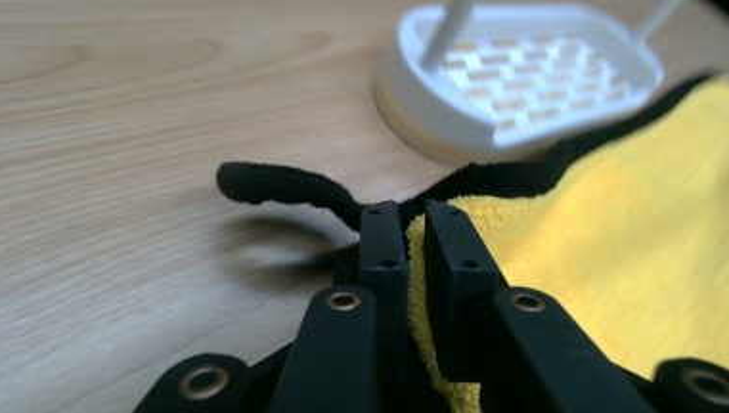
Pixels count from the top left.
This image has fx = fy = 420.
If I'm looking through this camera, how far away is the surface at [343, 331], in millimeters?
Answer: 62 millimeters
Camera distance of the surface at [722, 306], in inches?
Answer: 6.1 inches
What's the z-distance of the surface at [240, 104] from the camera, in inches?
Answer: 5.6 inches
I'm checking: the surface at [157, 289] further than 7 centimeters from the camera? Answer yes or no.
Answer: yes
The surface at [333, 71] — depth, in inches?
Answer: 6.7 inches
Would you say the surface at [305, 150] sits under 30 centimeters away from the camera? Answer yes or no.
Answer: yes
